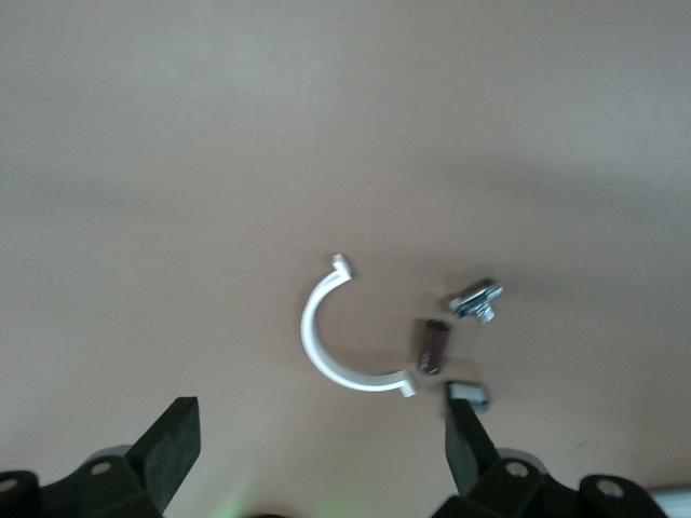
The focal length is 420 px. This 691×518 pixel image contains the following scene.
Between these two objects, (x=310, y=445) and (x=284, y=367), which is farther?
(x=310, y=445)

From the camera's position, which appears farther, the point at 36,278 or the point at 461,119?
the point at 36,278

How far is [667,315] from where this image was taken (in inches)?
18.89

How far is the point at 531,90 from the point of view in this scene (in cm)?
41.4

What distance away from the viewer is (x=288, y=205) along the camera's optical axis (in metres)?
0.475

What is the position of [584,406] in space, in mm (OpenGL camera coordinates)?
(301, -182, -530)

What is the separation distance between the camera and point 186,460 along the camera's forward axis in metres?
0.137

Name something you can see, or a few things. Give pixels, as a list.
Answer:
- white half ring (312, 338)

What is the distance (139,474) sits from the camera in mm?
114

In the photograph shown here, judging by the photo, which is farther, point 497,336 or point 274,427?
point 274,427

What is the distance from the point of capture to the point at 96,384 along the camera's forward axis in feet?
1.924

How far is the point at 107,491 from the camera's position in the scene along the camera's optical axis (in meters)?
0.097

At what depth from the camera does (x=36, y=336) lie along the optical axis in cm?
56.7

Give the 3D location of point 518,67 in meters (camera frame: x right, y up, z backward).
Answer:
(0.167, 0.193, -0.408)

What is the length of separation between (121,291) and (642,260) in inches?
24.54

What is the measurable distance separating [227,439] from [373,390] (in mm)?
240

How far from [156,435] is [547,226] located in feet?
1.458

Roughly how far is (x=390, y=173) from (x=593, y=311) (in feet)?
0.945
